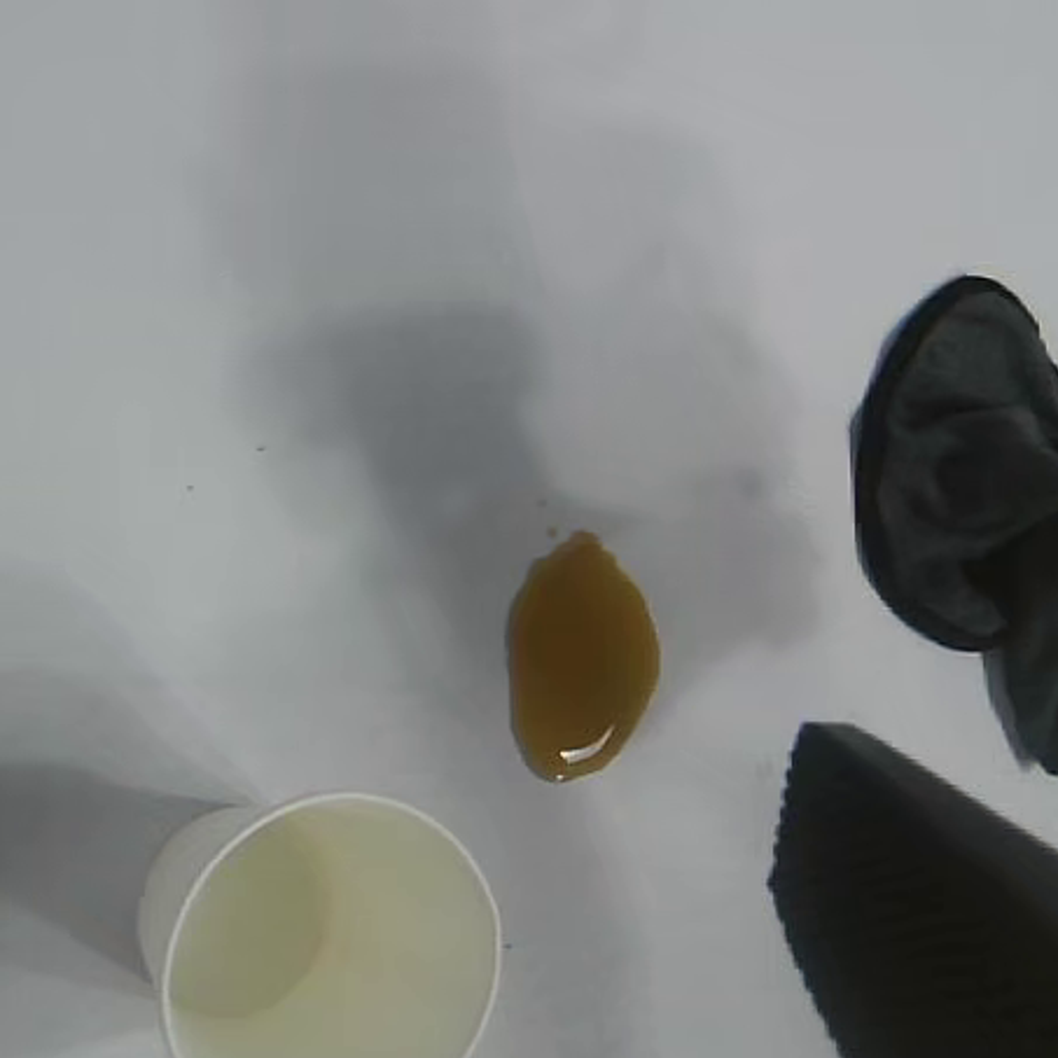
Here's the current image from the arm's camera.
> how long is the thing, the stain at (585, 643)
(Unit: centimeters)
around 7.1 centimeters
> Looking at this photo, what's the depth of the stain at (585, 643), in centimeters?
The depth is 36.2 centimeters.
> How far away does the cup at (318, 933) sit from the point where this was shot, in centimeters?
Around 32.0 centimeters.
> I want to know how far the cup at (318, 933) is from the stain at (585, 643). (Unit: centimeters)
They're about 11.4 centimeters apart.
